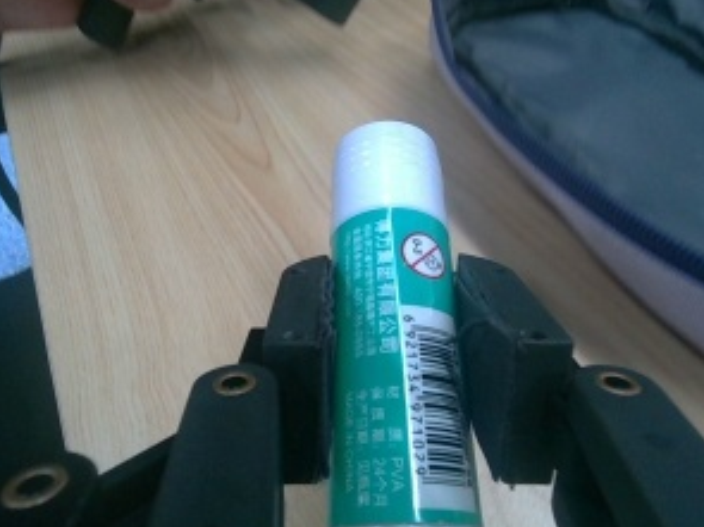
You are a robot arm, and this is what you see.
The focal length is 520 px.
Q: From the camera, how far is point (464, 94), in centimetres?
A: About 17.5 cm.
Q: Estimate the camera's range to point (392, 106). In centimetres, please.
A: About 23.5 cm.
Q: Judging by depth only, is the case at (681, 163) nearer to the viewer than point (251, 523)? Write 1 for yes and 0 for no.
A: 0
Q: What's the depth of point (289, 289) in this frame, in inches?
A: About 3.5 in.
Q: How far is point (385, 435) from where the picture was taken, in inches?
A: About 3.0 in.
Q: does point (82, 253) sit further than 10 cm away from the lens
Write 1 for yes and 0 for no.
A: 1
